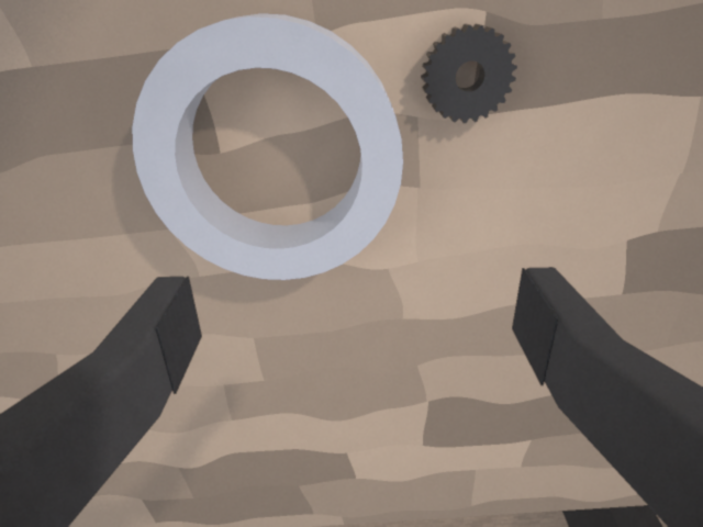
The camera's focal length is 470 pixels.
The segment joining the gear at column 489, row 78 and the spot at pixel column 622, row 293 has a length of 14.4 cm.
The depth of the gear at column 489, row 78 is 18.8 cm.
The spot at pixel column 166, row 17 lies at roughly 18.4 cm from the camera.
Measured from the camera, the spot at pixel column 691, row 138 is 20.9 cm away.
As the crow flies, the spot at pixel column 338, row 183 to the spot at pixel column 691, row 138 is 16.0 cm.
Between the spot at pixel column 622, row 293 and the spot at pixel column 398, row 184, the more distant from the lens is the spot at pixel column 622, row 293.
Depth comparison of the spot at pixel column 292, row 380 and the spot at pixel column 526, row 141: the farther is the spot at pixel column 292, row 380.
